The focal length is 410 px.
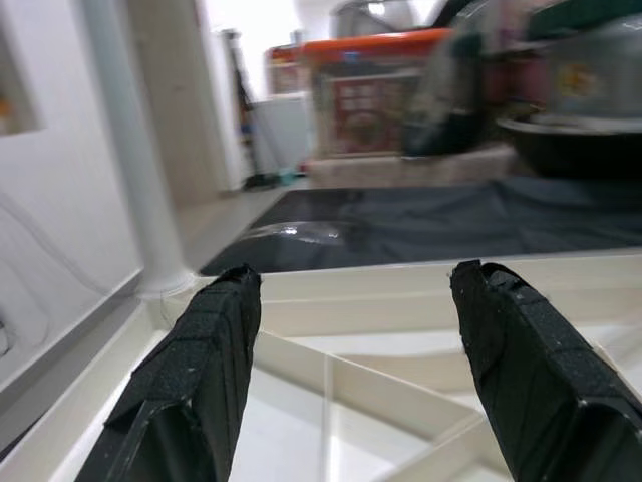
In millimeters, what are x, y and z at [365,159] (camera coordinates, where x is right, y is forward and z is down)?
(110, 1055, -201)

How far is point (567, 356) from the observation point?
2.55 inches

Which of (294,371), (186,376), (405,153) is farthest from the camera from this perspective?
(405,153)

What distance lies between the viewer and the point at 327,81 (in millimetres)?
1021

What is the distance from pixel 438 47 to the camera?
954 millimetres

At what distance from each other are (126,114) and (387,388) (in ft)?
0.915

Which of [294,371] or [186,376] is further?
[294,371]

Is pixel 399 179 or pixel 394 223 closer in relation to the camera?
pixel 394 223

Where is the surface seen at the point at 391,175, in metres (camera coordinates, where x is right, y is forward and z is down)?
(0.176, 1.046, -0.158)

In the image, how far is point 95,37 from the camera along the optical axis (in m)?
0.300

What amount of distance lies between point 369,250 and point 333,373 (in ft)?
0.854

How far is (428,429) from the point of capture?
0.735 feet

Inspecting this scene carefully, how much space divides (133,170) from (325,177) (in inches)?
29.89

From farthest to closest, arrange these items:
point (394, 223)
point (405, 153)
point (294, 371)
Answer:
point (405, 153) → point (394, 223) → point (294, 371)

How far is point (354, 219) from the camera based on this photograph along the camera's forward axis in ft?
2.011

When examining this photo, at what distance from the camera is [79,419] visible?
0.838 ft

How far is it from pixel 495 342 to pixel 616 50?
29.24 inches

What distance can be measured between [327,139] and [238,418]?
104.5 centimetres

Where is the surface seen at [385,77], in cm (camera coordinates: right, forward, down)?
(15.2, 99.4, -38.9)

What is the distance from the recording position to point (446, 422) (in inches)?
8.50

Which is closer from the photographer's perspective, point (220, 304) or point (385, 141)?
point (220, 304)

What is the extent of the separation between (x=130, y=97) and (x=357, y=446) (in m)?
0.297

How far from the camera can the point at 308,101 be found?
108.5 centimetres
